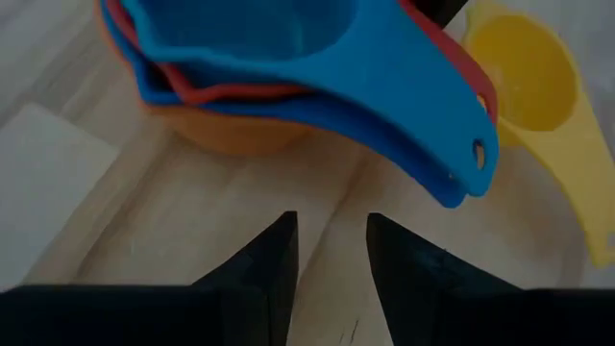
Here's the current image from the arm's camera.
To land the fingertips on the yellow cup at pixel [548, 123], translate the gripper 0.105 m to the right, 0.028 m up and 0.053 m forward.
Distance from the fingertips to the yellow handle at pixel [569, 148]: 0.120 m.
